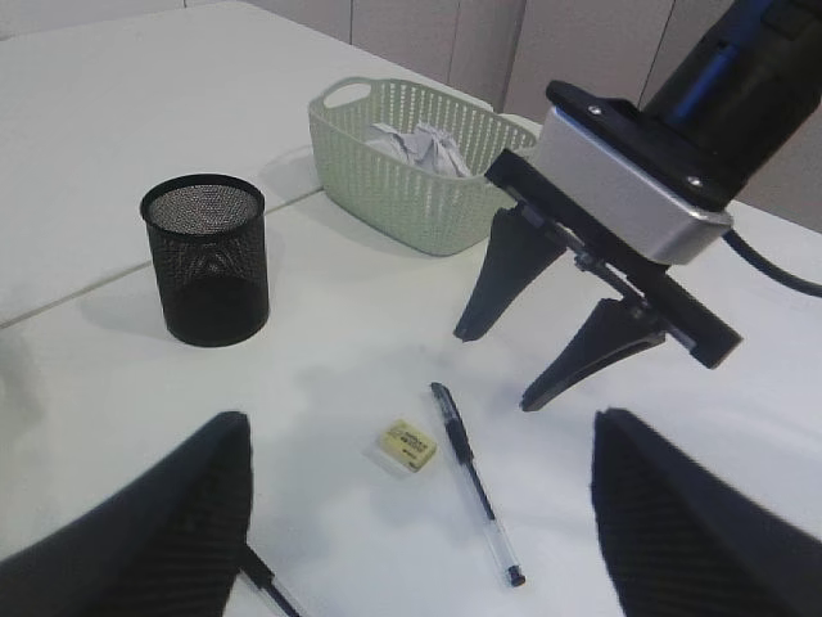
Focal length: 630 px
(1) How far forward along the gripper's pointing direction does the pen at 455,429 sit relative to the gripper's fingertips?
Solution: The remaining forward travel before the fingers are even with the pen at 455,429 is 268 millimeters.
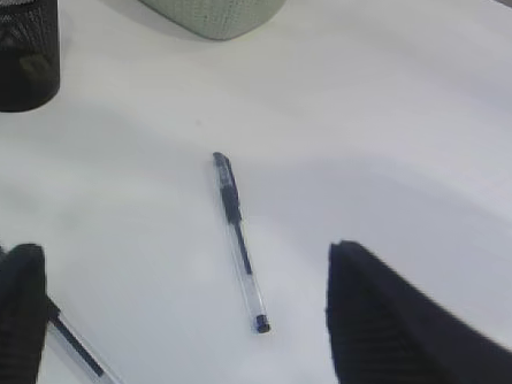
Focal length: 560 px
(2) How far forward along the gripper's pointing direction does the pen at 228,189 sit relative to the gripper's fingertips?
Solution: The remaining forward travel before the fingers are even with the pen at 228,189 is 287 millimeters.
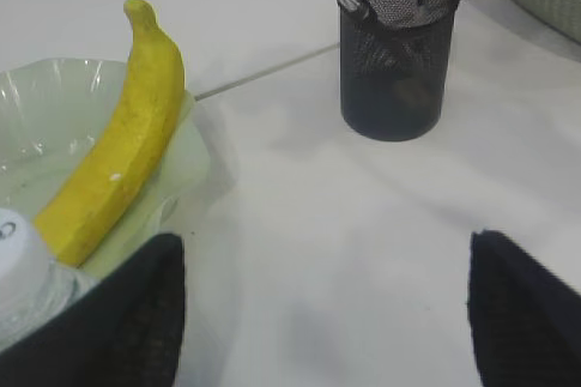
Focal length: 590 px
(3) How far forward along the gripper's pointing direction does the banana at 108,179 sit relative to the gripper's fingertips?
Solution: The remaining forward travel before the fingers are even with the banana at 108,179 is 229 millimeters.
